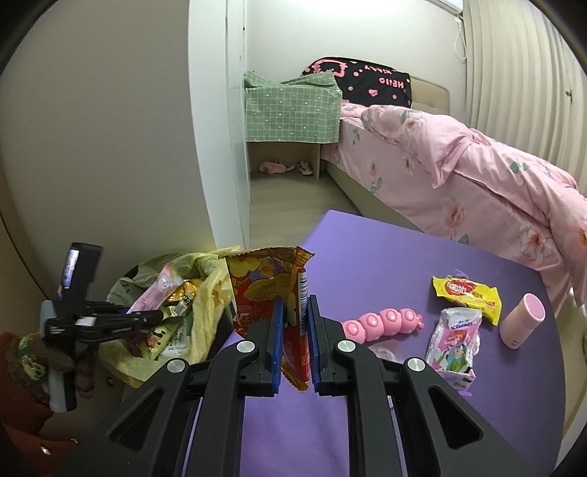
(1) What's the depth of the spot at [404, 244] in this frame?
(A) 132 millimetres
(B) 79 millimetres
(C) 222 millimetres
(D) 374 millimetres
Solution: (D)
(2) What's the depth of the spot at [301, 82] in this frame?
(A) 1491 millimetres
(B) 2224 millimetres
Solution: (A)
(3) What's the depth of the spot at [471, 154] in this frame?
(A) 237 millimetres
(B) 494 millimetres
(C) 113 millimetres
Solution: (B)
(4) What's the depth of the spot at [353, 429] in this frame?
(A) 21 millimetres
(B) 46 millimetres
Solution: (B)
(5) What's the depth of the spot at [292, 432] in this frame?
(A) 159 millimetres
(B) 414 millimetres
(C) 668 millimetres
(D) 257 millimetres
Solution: (A)
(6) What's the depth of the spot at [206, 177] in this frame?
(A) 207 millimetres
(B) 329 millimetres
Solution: (B)
